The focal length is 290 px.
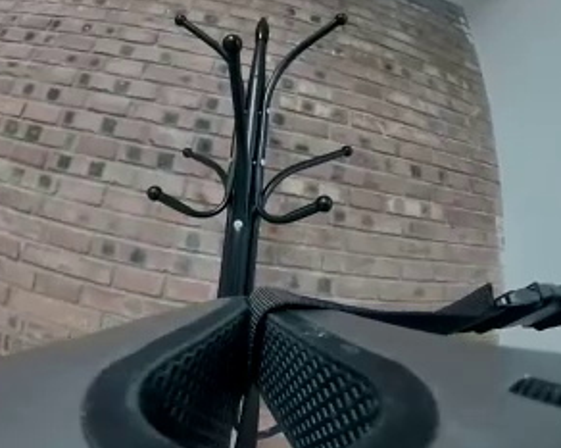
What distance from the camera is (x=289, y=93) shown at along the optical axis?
75.5 centimetres

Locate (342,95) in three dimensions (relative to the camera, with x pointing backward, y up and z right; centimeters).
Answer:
(-80.3, 37.6, 19.4)

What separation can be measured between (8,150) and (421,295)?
3.850ft

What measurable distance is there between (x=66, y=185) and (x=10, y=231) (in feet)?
0.60

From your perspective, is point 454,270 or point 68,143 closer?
point 68,143

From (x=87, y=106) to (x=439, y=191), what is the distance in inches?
41.09

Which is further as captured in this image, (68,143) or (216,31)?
(216,31)

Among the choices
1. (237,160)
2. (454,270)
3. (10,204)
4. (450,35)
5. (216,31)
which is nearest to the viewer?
(237,160)

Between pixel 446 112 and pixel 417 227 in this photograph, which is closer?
pixel 417 227

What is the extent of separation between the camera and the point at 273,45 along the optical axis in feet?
2.48

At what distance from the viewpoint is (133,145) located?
627 millimetres

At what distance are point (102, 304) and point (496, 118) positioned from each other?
4.716ft

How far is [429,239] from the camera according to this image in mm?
837

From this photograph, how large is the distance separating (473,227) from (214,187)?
2.727ft

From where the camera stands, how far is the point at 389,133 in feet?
2.74

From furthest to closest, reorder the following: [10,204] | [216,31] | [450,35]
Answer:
[450,35], [216,31], [10,204]

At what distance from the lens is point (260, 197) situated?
1.330 feet

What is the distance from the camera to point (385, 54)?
2.867 feet

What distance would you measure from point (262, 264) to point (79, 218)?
441 millimetres

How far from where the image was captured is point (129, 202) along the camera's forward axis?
0.62 meters

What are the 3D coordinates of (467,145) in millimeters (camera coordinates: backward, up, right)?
(-931, 251, 674)

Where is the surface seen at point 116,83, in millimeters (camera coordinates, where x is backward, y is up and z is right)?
(-620, 354, -428)

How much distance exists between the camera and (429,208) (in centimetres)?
84.8
